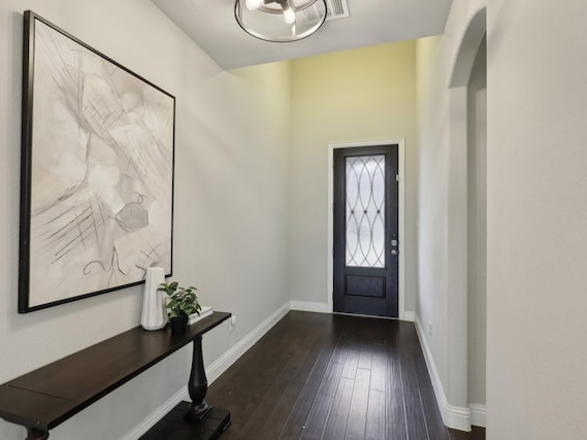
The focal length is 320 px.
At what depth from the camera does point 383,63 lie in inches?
167

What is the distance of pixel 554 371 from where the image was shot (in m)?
0.79

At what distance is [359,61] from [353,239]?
7.89 ft

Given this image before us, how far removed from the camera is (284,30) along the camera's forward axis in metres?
2.12

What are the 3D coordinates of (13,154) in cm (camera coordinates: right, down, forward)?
(-108, -26, 120)

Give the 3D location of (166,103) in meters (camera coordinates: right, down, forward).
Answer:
(-0.81, -0.74, 2.00)

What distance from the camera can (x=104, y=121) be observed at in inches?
61.7

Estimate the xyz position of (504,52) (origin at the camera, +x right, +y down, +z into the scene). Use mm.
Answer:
(709, -565, 1099)

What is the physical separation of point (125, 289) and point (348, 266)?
3.15 m

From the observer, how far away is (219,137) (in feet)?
8.81

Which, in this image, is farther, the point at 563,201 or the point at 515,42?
the point at 515,42

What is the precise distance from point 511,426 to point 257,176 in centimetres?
289

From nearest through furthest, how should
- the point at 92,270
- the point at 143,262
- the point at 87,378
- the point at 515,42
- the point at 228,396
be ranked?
the point at 515,42, the point at 87,378, the point at 92,270, the point at 143,262, the point at 228,396

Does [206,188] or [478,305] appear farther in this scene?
[206,188]

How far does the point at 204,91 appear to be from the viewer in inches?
96.8

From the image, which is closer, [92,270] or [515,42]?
[515,42]

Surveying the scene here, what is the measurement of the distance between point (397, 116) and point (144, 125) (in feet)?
10.9

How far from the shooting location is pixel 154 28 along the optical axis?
1927 mm

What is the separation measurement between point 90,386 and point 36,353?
343mm

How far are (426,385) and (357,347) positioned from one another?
835 millimetres

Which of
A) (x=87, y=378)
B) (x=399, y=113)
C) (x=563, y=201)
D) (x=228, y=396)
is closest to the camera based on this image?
(x=563, y=201)

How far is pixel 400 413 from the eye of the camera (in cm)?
219

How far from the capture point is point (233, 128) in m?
2.93
